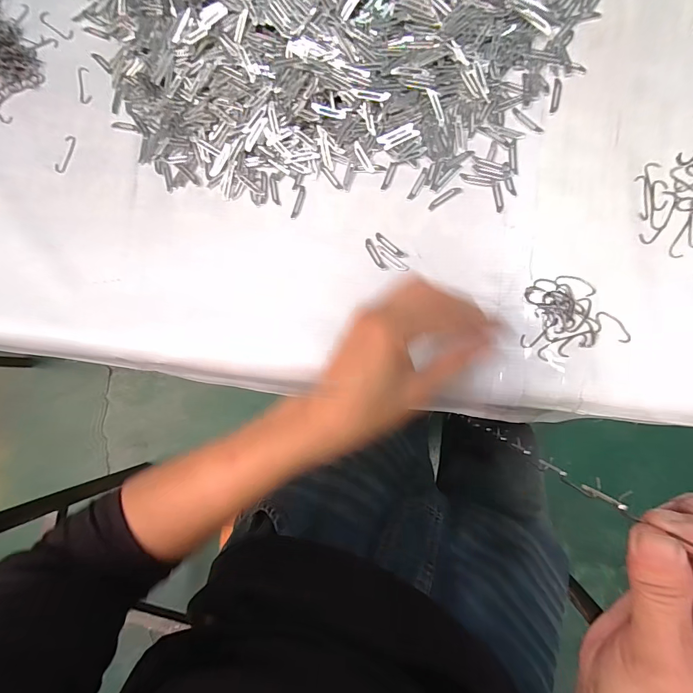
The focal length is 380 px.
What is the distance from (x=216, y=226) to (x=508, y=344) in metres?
0.29

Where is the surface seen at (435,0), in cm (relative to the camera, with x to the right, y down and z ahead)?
(7.7, -29.9, 33.2)

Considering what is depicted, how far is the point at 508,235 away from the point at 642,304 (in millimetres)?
122

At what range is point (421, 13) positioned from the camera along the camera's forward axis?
0.34 metres

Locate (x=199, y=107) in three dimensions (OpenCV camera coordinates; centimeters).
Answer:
(-14.1, -22.9, 36.9)

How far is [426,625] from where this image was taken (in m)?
0.30

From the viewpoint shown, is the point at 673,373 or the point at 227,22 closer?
the point at 673,373

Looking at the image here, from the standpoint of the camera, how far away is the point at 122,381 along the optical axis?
1204 mm

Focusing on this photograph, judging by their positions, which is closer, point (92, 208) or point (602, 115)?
point (602, 115)

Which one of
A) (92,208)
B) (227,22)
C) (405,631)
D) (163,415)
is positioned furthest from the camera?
(163,415)

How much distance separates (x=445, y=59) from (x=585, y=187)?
164mm

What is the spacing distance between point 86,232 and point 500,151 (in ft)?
1.32

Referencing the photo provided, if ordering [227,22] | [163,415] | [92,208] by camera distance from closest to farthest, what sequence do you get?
[227,22] → [92,208] → [163,415]

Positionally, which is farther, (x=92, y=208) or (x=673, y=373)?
(x=92, y=208)

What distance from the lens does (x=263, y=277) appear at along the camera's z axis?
0.37 metres

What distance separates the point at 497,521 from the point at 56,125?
2.058ft

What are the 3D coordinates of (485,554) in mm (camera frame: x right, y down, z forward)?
(138, 205, 380)

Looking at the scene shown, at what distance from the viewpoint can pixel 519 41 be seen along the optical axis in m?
0.34

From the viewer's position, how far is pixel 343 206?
1.176 feet

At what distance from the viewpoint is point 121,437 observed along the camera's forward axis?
119.8 cm

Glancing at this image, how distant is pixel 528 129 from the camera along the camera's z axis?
33.7 centimetres

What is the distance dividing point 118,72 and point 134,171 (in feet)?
0.34

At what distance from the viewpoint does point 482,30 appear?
1.087ft
